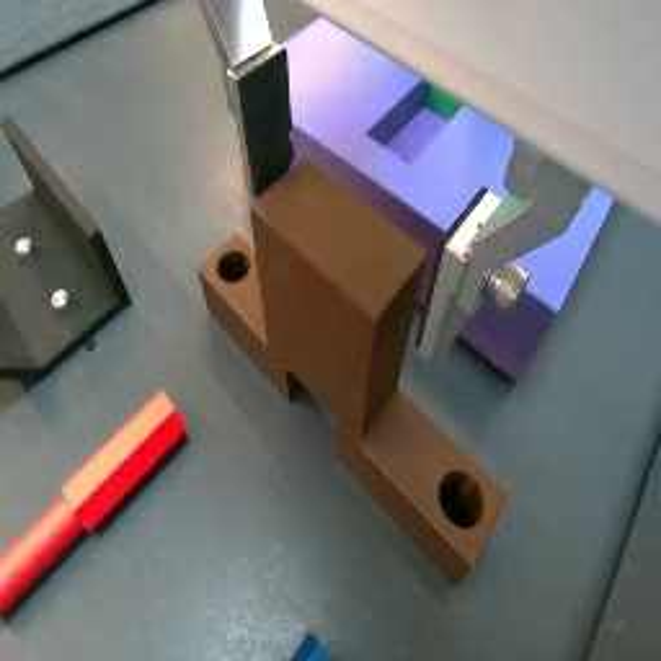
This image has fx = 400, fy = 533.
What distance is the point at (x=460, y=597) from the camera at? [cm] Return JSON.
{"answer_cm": 18.2}
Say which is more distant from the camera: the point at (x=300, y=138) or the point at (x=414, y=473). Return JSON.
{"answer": "point at (x=300, y=138)"}
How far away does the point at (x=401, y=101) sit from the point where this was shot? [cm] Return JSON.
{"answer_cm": 26.7}
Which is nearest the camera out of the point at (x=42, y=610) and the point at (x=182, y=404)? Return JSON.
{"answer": "point at (x=42, y=610)"}
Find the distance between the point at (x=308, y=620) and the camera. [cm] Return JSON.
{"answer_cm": 17.8}
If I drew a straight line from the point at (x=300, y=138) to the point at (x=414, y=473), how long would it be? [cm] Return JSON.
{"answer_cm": 16.8}
